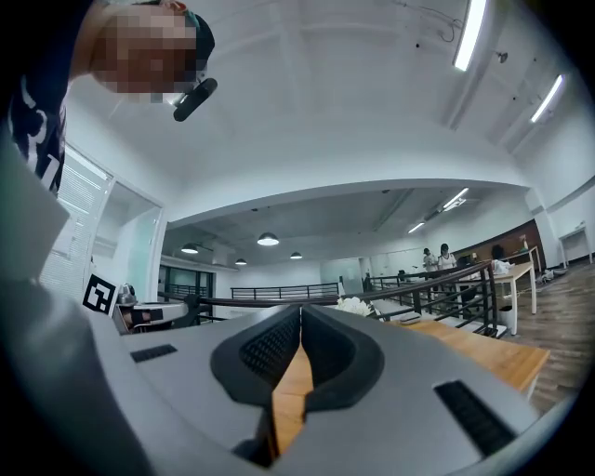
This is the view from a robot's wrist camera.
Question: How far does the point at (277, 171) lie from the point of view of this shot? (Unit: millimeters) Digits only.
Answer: 1722

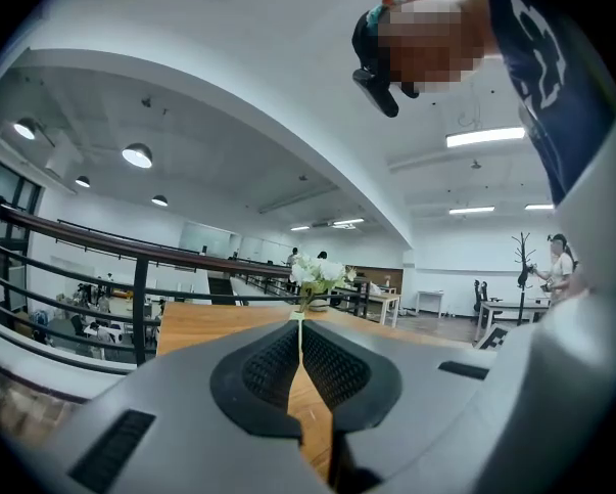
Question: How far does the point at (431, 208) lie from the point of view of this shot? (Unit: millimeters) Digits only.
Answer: 4116

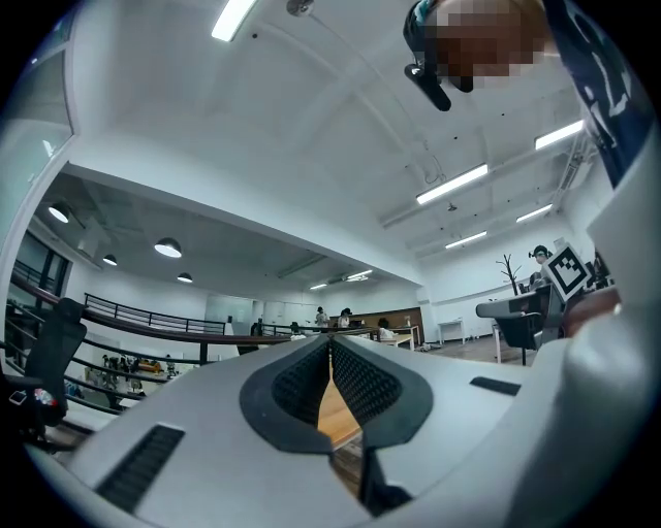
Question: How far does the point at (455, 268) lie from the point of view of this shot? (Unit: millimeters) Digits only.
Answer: 4618

